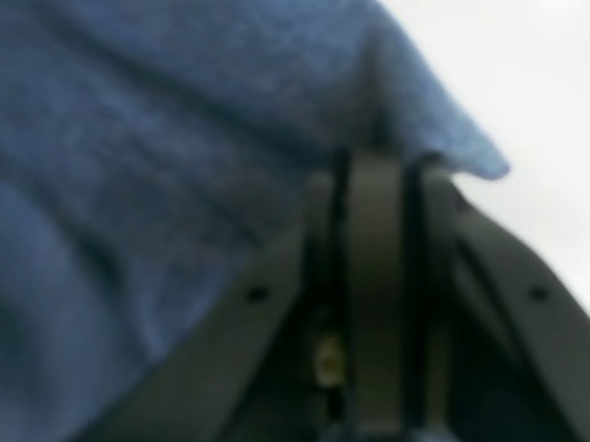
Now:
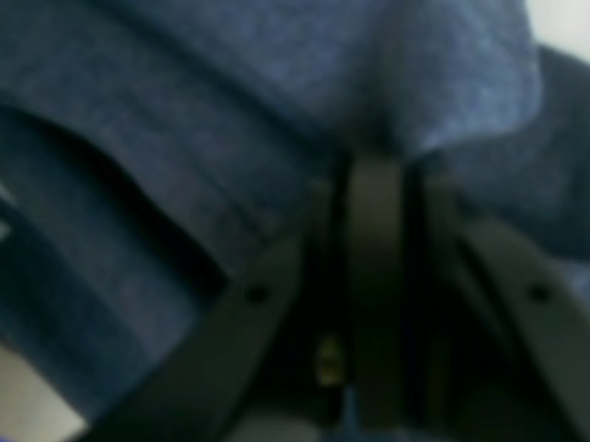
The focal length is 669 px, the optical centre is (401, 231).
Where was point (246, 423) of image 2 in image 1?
on the gripper
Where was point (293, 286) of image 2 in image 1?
on the gripper
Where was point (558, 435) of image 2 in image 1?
on the gripper
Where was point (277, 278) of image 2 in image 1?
on the gripper
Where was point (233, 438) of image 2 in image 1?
on the gripper
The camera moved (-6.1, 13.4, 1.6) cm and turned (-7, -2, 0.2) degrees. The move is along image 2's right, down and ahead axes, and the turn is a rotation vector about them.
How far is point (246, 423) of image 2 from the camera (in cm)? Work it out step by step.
Match in image 1: it moves with the camera, so can't triangulate
Depth ~ 6.8 cm
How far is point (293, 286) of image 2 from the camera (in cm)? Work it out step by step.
Match in image 1: it moves with the camera, so can't triangulate
Depth ~ 8.7 cm
